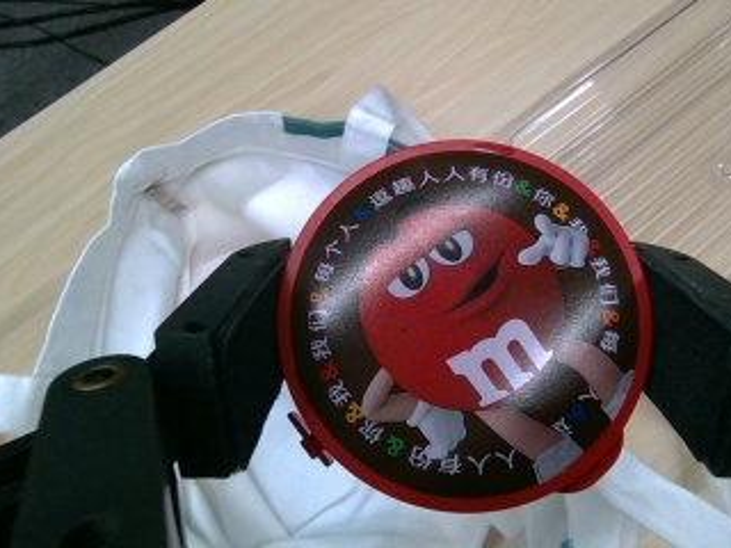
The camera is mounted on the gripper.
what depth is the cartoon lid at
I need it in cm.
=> Somewhere near 8.7 centimeters.
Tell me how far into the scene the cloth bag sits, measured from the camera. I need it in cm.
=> Approximately 28.6 centimeters.
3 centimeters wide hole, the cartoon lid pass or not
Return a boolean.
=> False
